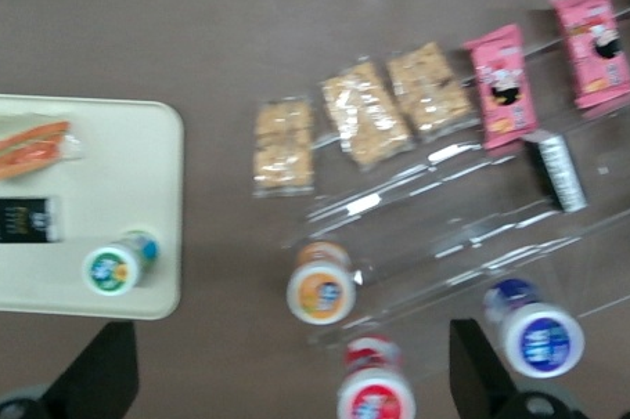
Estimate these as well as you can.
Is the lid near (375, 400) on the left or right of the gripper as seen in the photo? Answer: right
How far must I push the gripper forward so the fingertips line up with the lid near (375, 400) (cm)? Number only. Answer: 24.0
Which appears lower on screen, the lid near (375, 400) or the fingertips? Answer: the lid near (375, 400)
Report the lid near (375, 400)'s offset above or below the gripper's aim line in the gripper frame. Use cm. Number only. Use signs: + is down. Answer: 18.2
